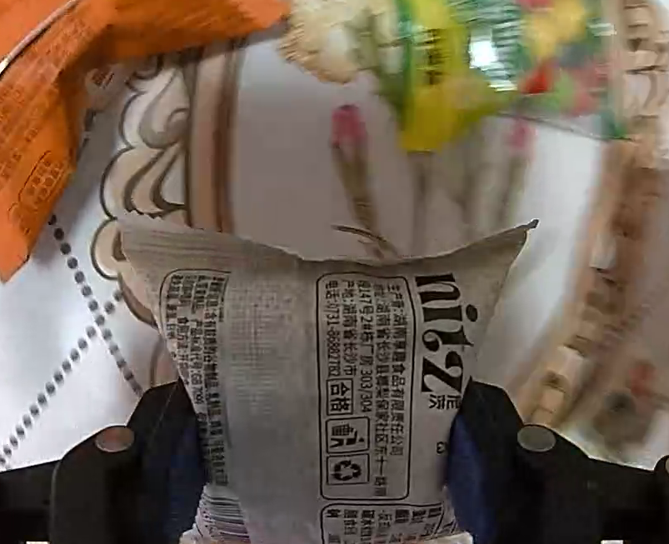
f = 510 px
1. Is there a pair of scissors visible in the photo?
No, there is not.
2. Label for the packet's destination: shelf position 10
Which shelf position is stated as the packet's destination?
Shelf position 10
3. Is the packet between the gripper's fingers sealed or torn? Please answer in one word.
Sealed
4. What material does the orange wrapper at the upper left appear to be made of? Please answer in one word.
Plastic
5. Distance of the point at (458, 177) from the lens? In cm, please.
Approximately 16.7cm
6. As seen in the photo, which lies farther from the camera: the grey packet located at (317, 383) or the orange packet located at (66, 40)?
The orange packet
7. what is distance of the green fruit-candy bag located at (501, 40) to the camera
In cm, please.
Approximately 16.0cm
